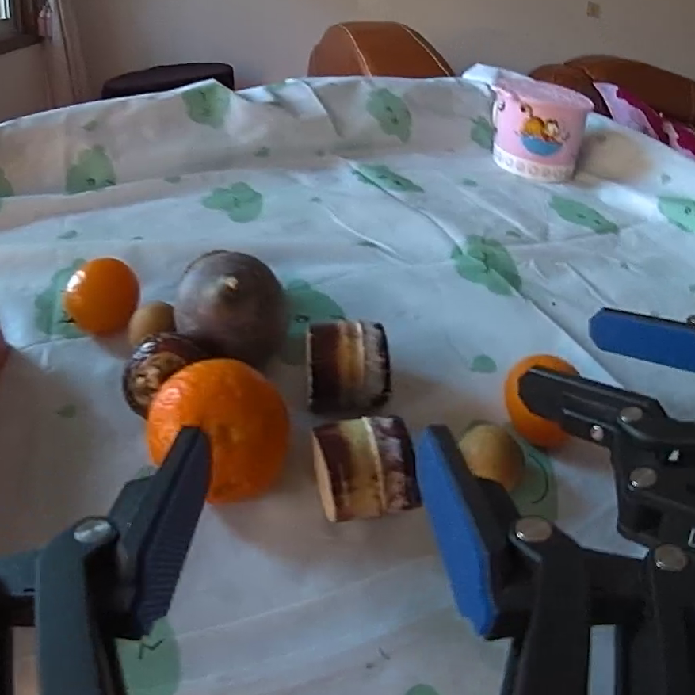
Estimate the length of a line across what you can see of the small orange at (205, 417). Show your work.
True size ≈ 4.5 cm
Edge pixels: (161, 387), (281, 469)
Apparent size = √((281 - 161)² + (469 - 387)²) = 145 px
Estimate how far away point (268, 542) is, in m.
0.141
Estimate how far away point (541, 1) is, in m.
2.005
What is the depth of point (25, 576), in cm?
6.5
